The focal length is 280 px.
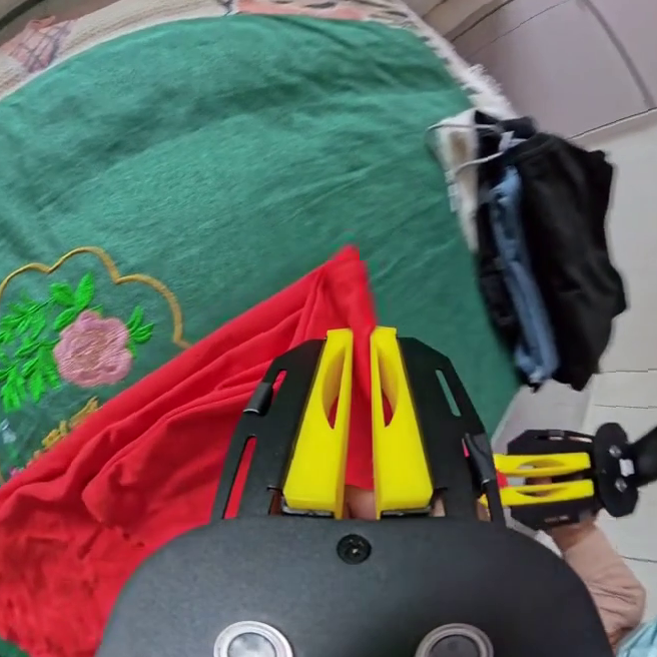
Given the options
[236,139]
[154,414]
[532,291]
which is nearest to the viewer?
[154,414]

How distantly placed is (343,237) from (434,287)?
180mm

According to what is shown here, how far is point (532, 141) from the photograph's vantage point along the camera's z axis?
30.9 centimetres

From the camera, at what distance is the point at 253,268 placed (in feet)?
1.041

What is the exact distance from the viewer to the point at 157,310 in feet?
0.880

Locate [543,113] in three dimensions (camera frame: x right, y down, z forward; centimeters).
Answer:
(161.6, -172.8, 139.9)

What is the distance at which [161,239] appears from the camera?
273mm

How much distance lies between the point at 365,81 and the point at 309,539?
0.631 meters

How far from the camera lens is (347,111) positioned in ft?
1.281

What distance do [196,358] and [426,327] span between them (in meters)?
0.331

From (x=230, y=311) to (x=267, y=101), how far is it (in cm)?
31.2

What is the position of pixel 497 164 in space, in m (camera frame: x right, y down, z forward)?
(0.309, -0.315, 0.419)

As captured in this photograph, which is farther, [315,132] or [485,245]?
[485,245]

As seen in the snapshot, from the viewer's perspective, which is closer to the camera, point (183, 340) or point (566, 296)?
point (183, 340)

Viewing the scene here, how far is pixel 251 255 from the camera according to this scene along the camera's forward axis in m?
0.316

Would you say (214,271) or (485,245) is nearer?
(214,271)

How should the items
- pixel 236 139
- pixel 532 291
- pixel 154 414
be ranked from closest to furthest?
pixel 154 414 → pixel 236 139 → pixel 532 291

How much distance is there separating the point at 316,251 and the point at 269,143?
0.166 metres

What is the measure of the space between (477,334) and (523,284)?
132 mm

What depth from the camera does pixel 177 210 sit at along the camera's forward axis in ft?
0.922

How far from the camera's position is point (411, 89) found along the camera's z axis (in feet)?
1.536

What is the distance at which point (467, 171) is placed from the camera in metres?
0.451

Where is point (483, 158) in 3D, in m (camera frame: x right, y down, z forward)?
(0.280, -0.323, 0.421)
